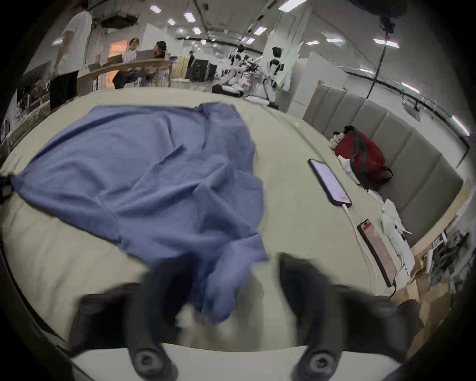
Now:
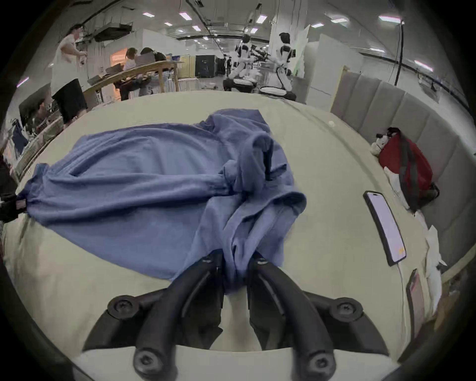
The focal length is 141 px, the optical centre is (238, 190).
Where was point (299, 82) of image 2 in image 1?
[284, 95]
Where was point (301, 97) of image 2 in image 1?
[283, 108]
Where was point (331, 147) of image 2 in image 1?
[288, 135]
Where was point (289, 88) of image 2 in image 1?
[273, 99]
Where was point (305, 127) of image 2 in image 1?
[270, 122]
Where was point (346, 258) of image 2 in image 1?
[284, 180]
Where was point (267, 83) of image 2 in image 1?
[253, 93]
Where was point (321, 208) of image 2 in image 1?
[267, 155]
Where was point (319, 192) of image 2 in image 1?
[267, 149]
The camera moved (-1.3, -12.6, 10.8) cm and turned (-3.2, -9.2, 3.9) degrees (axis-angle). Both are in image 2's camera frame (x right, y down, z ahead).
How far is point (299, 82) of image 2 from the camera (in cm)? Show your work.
Same point in image 1: (284, 95)
Lens distortion: too large to triangulate
Depth by eye ≈ 234.4 cm
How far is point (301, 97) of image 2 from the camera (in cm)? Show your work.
Same point in image 1: (283, 108)
Lens distortion: too large to triangulate
Depth by eye ≈ 240.4 cm
